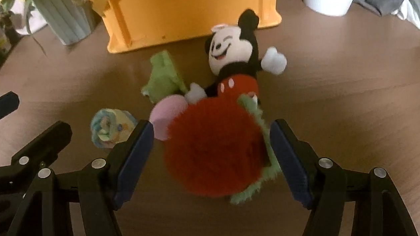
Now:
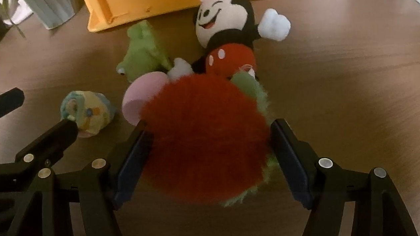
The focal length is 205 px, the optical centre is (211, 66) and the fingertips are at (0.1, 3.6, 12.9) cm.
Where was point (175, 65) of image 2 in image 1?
[191, 89]
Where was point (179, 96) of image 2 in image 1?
[194, 114]
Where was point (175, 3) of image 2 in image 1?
[189, 32]
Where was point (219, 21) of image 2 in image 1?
[229, 54]
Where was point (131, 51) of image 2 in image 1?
[154, 77]
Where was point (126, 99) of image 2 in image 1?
[152, 117]
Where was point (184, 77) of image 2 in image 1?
[199, 99]
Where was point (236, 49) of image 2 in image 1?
[243, 79]
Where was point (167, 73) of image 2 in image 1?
[185, 96]
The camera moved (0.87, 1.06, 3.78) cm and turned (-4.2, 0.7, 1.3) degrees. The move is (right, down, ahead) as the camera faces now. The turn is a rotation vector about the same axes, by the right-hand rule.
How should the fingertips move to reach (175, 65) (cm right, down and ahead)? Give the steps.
Same point in image 1: (191, 89)
Lens distortion: small
Without the rotation = (191, 89) rotated by (4.2, -0.7, -1.3) degrees = (189, 74)
Parallax in x = 189 - 175 = 14 px
Pixels from centre = 189 - 211 = -22 px
Depth = (focal length * move right - pixels from centre * move ahead) / parallax = (205 * 0.87 - (-22) * 3.78) / 14 = (178.35 - (-83.16)) / 14 = 261.51 / 14 = 18.7 cm
Right of the camera = (x - centre x) * depth / focal length = (175 - 211) * 18.7 / 205 = -3.3 cm
Down from the camera = (y - centre y) * depth / focal length = (65 - 66) * 18.7 / 205 = -0.1 cm
Offset = (right, down, depth) - fingertips = (-3.3, -0.1, 18.7) - (0.1, 3.6, 12.9) = (-3.4, -3.7, 5.8) cm
Is that point where the fingertips would close? no
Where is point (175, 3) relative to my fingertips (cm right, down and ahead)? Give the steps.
Same point in image 1: (189, 32)
Lens distortion: too large to triangulate
Estimated depth ~ 26.5 cm
Right of the camera ~ -4.9 cm
Down from the camera ~ -8.6 cm
Offset = (right, down, depth) - fingertips = (-4.9, -8.6, 26.5) - (0.1, 3.6, 12.9) = (-5.0, -12.2, 13.6) cm
Is that point where the fingertips would close? no
